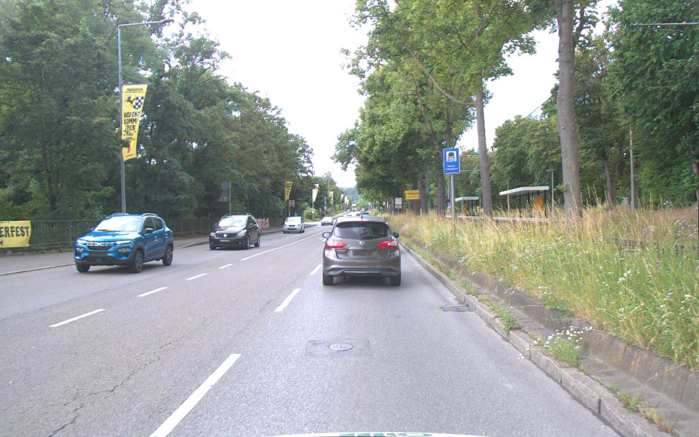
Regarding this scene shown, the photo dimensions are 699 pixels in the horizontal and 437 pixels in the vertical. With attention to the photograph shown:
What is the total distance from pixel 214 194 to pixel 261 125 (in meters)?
13.4

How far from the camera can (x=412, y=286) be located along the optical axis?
521 inches

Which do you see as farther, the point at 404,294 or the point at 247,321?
the point at 404,294

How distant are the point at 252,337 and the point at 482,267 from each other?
229 inches

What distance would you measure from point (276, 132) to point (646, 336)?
64798mm

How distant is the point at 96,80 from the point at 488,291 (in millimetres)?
21822

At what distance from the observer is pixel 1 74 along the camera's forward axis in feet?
77.3

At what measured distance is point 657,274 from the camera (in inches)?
195

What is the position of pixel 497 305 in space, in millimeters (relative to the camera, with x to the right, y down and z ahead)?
(2161, 1312, 8963)

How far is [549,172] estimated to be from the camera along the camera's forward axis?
58761mm

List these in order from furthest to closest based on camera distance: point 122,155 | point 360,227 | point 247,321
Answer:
point 122,155 > point 360,227 > point 247,321

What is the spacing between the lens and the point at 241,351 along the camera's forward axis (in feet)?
22.5

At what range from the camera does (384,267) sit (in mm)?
12405

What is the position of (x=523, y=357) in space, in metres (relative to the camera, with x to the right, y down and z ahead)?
(1.88, 1.51, 6.56)

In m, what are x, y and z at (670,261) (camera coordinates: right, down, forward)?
(3.07, 0.43, 5.72)

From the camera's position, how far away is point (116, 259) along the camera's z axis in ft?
50.9

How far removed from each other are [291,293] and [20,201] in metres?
24.8

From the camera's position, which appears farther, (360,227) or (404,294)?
(360,227)

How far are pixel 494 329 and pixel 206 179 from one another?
34.3m

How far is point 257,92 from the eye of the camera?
194 ft

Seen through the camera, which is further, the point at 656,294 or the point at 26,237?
the point at 26,237

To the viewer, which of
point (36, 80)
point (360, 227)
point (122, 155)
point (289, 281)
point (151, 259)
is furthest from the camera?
point (122, 155)

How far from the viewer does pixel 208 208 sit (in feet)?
149
